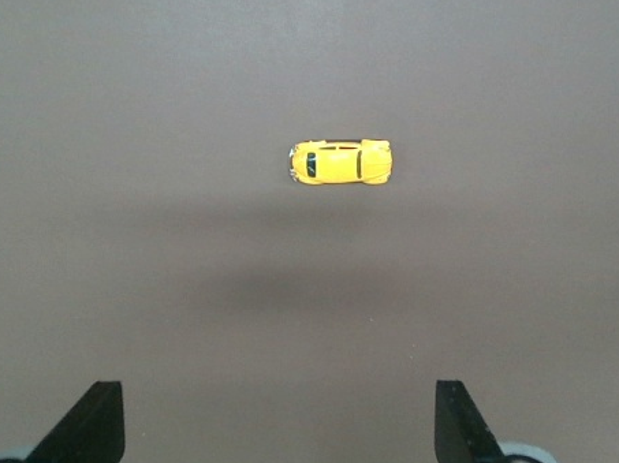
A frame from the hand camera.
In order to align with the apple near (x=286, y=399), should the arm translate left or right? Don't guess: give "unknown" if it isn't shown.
unknown
Find the car and give the pixel. Don't guess: give "unknown" if it isn't shown.
(x=340, y=161)
